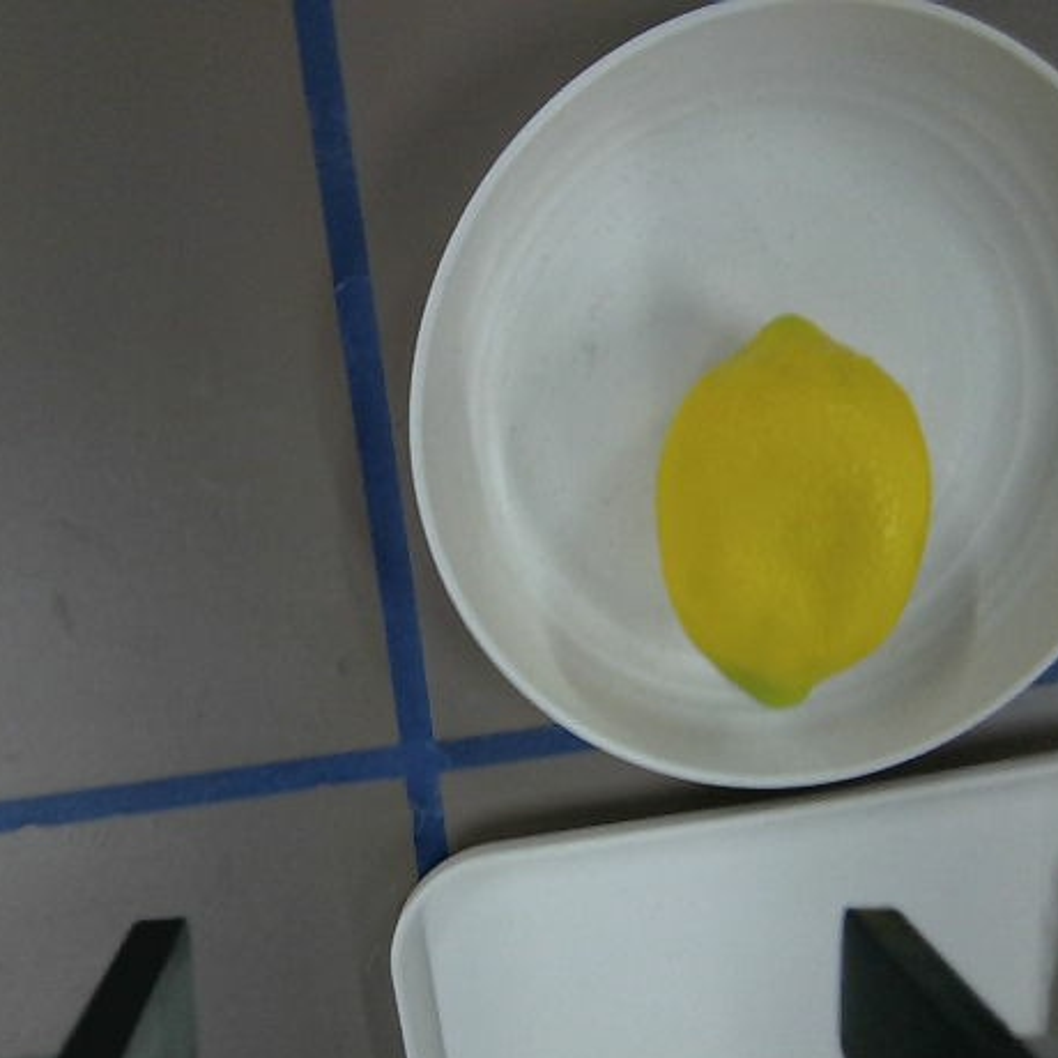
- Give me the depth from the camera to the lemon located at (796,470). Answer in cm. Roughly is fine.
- approximately 23 cm
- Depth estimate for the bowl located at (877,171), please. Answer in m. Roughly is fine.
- approximately 0.28 m
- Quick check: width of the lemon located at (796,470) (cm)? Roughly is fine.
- approximately 7 cm
